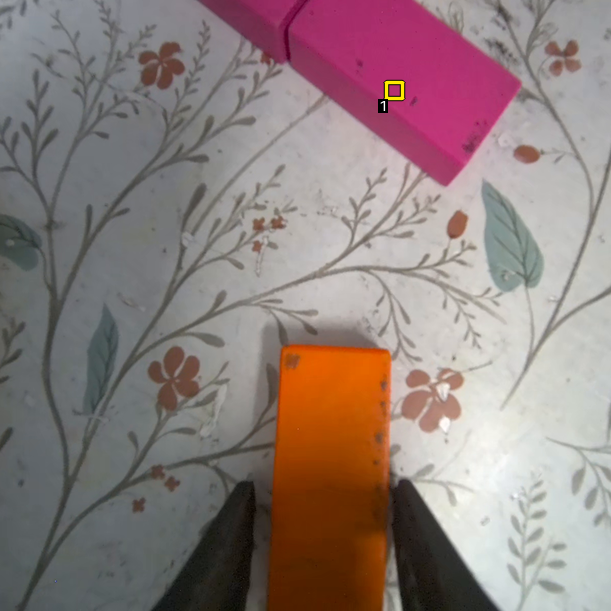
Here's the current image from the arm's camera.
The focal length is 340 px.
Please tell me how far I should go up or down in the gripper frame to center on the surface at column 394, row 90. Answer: 9.4 centimeters up
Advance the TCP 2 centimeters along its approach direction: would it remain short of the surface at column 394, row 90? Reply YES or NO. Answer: YES
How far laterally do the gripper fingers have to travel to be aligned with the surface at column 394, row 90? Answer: 1.9 centimeters to the right
